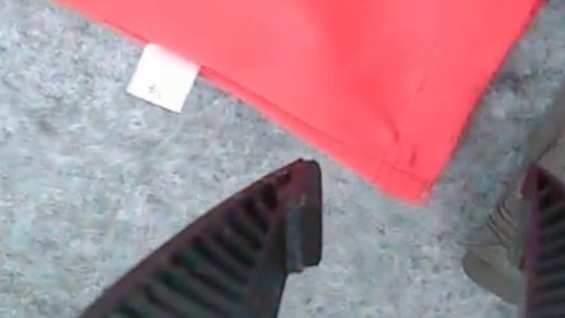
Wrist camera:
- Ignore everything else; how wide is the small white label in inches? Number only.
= 0.7
